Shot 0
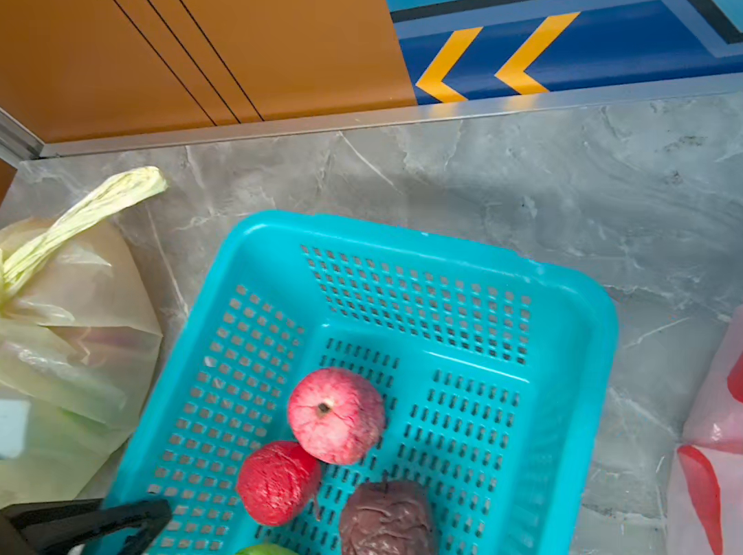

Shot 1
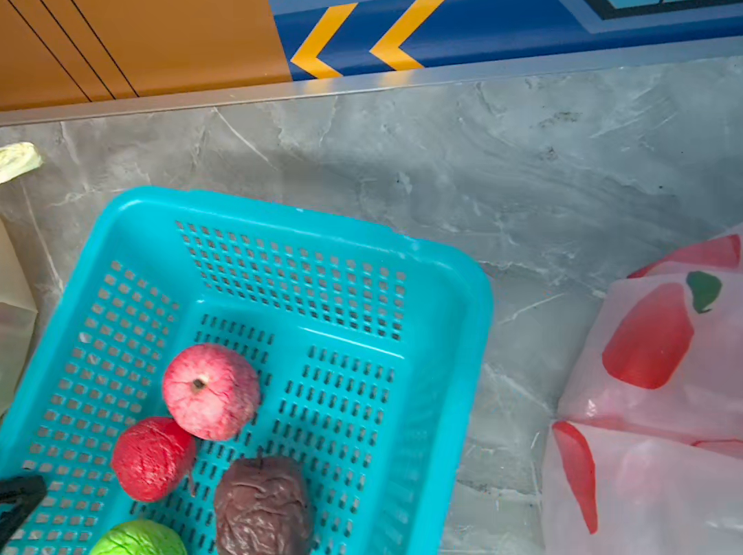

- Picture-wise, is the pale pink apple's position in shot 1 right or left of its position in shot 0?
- Left
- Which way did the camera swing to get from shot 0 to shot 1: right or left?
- Right
